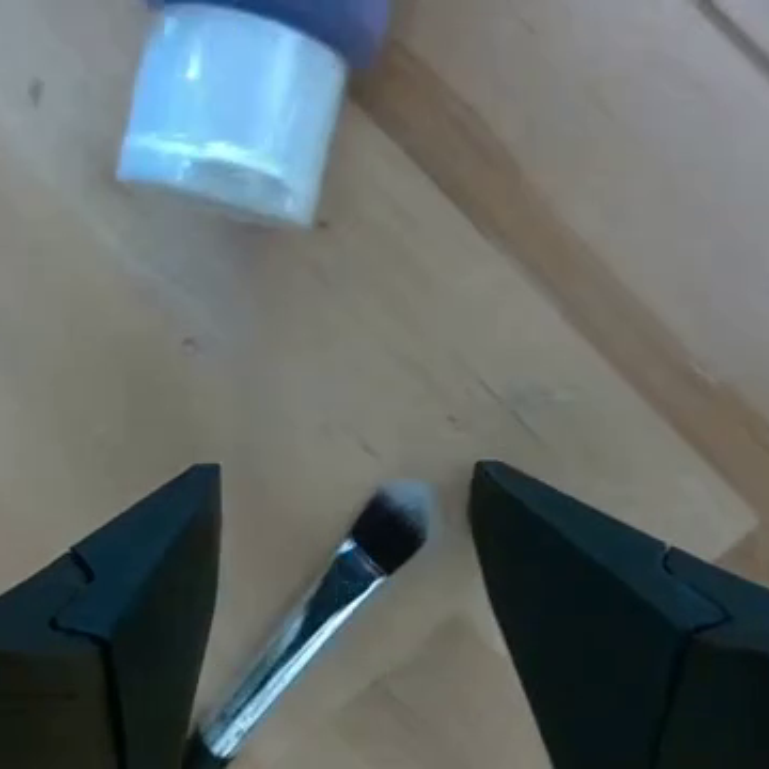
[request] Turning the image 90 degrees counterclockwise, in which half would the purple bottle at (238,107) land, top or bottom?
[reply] bottom
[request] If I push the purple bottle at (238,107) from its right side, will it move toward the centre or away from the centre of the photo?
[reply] away from the centre
